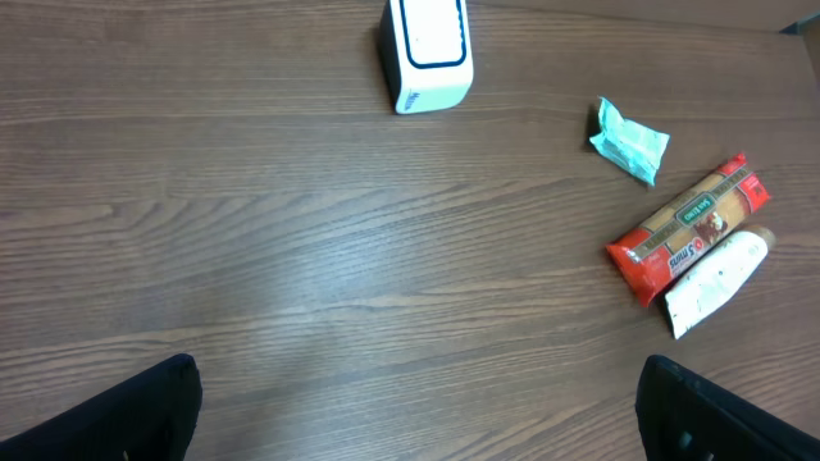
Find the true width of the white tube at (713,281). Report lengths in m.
That'd be about 0.062 m.

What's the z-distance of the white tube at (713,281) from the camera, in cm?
55.7 cm, roughly.

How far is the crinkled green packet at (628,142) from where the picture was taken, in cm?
That's 56.8 cm.

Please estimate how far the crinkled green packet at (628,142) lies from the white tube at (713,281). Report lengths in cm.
About 21.9 cm, straight-line.

